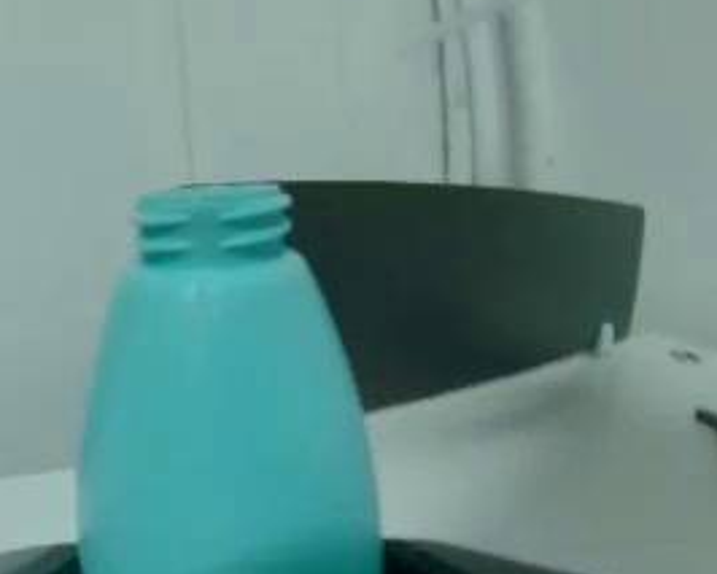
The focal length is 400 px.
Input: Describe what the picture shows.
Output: A turquoise bottle without a cap stands close to the camera, with a dark panel and a white surface behind it and pale walls in the background.
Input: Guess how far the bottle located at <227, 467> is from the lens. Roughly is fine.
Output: I'd say 5 centimeters.
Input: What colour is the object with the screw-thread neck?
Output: Turquoise
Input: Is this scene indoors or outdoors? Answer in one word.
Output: Indoors
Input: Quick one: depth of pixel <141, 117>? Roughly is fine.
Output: Depth: 48 centimeters.
